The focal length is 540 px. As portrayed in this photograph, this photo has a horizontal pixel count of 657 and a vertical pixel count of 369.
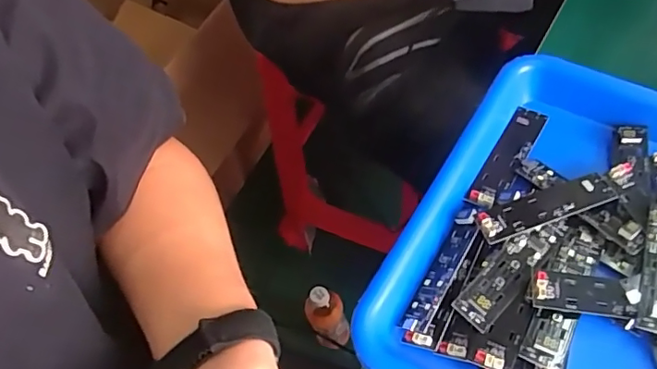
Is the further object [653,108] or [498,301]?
[653,108]

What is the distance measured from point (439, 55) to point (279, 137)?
0.483m

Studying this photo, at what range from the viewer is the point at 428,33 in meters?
0.564

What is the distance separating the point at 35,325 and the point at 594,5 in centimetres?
51.6

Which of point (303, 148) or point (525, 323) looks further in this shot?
point (303, 148)

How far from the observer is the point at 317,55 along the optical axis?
60.0 cm

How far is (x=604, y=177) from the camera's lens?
12.88 inches

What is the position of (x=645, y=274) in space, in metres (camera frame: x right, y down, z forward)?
(0.181, 0.051, 0.285)

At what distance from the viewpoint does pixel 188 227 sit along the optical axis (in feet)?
1.129

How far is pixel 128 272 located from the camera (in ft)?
1.109

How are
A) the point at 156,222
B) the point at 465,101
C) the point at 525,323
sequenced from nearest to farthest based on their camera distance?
the point at 525,323 → the point at 156,222 → the point at 465,101

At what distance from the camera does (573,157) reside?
35.8 centimetres

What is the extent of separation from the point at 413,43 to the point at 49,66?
1.216 ft

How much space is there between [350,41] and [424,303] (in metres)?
0.334

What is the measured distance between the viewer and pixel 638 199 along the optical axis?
0.320 meters

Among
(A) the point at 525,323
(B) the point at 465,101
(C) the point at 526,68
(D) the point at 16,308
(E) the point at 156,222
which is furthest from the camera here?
(B) the point at 465,101

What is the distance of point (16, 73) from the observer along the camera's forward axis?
258 mm

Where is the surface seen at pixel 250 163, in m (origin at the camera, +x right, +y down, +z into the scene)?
(-0.159, -0.042, 1.210)

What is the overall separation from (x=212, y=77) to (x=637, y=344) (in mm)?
1010

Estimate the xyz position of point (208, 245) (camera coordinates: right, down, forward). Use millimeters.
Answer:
(-70, 38, 338)

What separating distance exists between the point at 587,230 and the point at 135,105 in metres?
0.289

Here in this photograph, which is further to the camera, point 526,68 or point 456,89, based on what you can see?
point 456,89

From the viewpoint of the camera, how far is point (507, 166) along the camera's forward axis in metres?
0.355
